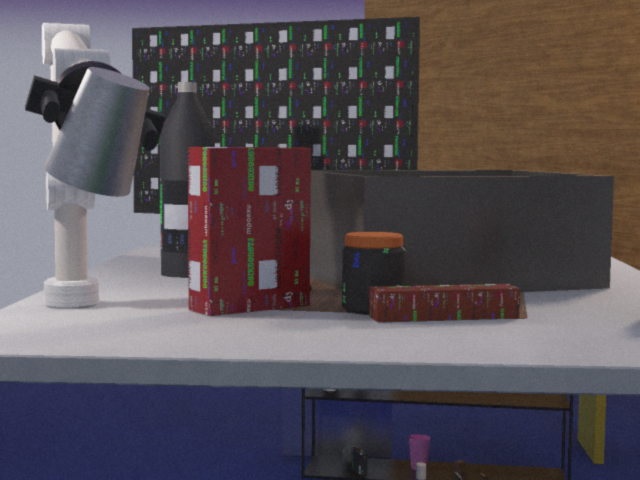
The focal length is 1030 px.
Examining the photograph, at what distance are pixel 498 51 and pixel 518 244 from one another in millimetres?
4933

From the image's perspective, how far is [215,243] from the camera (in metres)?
1.277

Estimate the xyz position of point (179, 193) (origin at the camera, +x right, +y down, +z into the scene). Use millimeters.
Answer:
(-223, -74, 1630)

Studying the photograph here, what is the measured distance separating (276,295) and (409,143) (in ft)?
1.791

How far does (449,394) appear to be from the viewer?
3.542 meters

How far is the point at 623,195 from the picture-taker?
555.4cm

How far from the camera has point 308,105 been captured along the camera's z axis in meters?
1.846

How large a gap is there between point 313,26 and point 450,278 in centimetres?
59.7

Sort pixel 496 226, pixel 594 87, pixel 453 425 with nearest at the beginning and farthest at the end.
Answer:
pixel 496 226 < pixel 453 425 < pixel 594 87

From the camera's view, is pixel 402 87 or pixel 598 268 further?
pixel 402 87

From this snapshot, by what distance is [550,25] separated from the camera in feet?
19.354

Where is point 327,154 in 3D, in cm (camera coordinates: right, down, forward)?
(1.3, -15.3, 184.0)

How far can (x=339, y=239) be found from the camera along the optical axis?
1518 millimetres

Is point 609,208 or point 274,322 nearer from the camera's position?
point 274,322

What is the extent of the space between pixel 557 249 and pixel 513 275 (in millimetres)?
81

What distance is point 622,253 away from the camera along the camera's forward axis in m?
5.578

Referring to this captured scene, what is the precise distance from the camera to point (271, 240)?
132.5 cm
